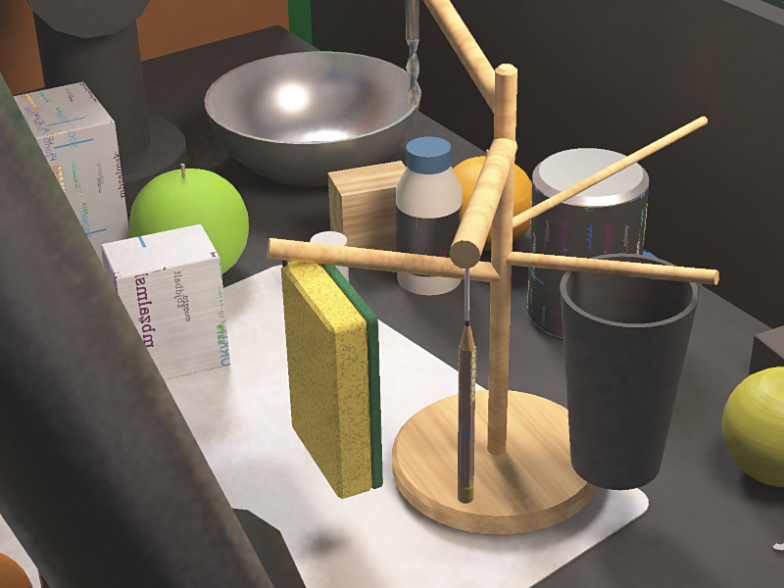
Report the depth value at the sponge at (333, 375).
=> 72.9 cm
Report the depth value at the bowl at (311, 114).
=> 122.7 cm
Report the depth value at the pencil at (466, 416).
=> 66.8 cm
